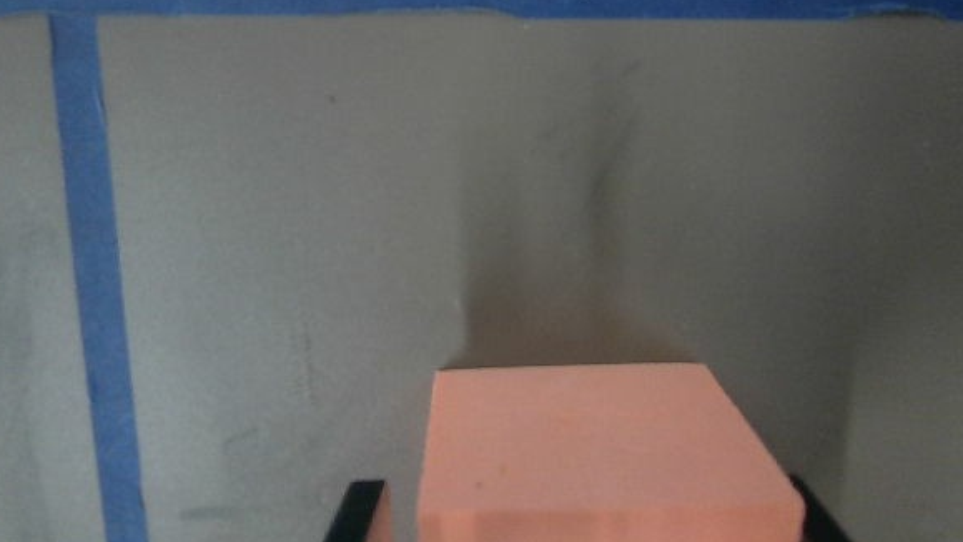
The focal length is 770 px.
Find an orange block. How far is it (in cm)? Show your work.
Location: (611, 497)
Edges: (419, 496), (799, 496)
Apparent size = 799 - 419 = 380 px
True size ~ 6.1 cm
Distance from the camera = focal length * true size / apparent size = 770 * 6.1 / 380 = 12.4 cm
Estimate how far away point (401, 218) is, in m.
0.17
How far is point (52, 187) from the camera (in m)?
0.17
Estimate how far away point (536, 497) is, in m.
0.12
